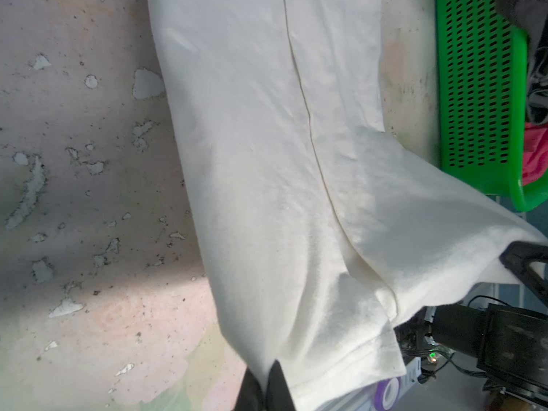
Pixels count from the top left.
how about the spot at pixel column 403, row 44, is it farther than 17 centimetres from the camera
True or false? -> True.
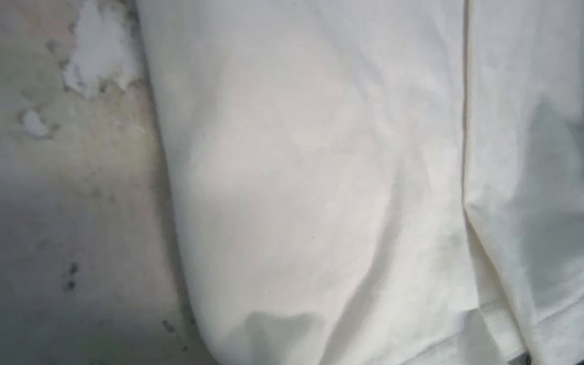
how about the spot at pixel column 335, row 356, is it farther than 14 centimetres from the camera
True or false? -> False.
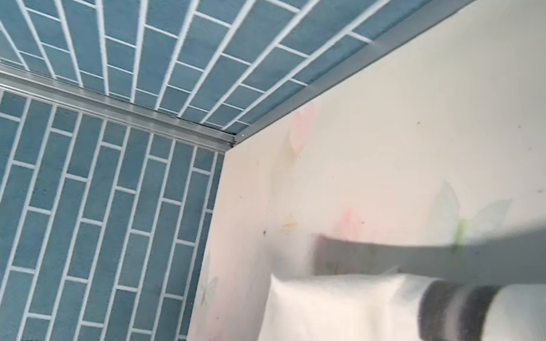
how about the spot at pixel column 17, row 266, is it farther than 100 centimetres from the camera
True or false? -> False.
